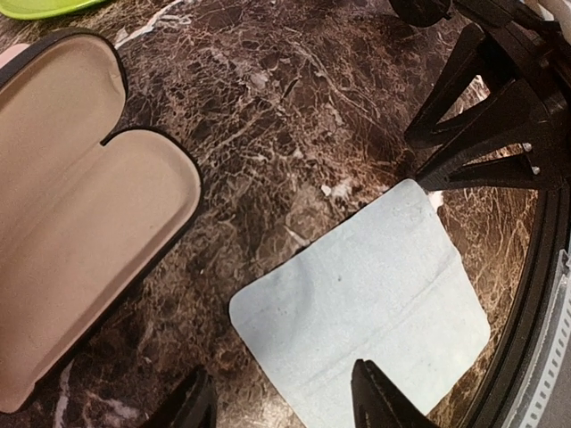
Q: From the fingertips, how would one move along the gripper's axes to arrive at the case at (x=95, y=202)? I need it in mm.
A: left: 87 millimetres, up: 42 millimetres, forward: 53 millimetres
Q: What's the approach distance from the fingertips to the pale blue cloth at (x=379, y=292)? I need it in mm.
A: 65 millimetres
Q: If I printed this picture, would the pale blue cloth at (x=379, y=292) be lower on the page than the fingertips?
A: no
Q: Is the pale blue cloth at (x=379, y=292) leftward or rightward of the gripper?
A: right
